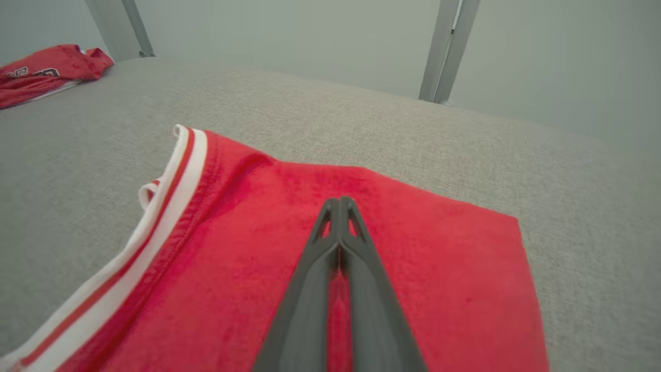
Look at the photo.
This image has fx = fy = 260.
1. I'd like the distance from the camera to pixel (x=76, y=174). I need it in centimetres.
21.1 centimetres
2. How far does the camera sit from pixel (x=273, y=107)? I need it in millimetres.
296 millimetres
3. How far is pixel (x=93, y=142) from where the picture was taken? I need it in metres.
0.243 metres
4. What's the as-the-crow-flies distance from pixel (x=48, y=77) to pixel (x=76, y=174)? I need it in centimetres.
26.7 centimetres
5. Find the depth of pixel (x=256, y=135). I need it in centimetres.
24.7 centimetres
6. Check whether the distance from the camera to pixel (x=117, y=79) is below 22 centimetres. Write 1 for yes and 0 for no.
0
